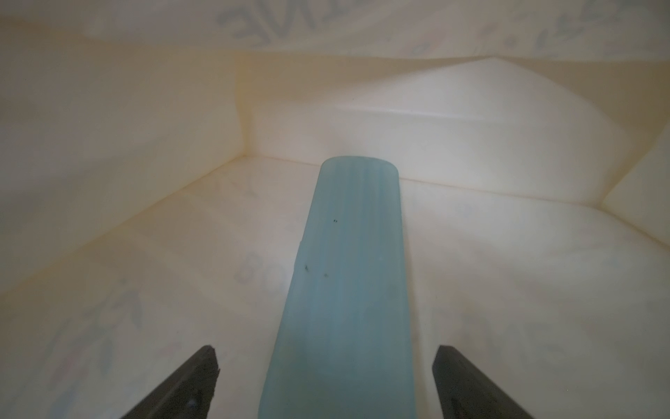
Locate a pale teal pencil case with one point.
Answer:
[348,290]

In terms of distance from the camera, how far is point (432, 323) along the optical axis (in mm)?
172

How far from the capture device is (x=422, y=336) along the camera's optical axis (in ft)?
0.551

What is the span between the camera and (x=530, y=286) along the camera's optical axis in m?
0.183

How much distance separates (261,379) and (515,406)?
0.146 metres

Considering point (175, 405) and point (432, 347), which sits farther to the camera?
point (432, 347)

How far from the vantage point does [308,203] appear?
0.743ft

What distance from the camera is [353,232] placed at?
0.204 metres

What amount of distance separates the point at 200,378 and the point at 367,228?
0.154 m

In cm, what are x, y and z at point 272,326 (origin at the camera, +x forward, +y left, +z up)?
(17.7, 4.1, -7.5)

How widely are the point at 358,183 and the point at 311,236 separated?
0.071 meters

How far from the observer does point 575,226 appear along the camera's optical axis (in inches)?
8.10

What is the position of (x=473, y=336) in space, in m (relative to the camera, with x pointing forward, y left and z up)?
(0.167, -0.105, -0.077)

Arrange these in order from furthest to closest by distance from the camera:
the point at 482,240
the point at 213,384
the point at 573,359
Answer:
the point at 482,240 > the point at 573,359 > the point at 213,384

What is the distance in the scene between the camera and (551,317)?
17.0cm

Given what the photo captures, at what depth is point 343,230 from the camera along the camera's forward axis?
0.205 meters

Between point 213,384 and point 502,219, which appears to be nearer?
point 213,384

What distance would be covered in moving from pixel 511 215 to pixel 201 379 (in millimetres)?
255
